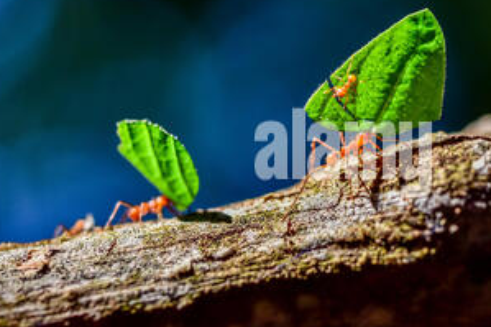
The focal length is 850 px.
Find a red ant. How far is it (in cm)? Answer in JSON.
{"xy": [335, 158], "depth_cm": 9.2}
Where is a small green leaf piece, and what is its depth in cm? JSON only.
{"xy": [390, 79], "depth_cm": 8.4}
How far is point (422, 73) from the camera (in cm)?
8.3
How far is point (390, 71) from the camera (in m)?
0.083
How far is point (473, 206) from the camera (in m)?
0.075
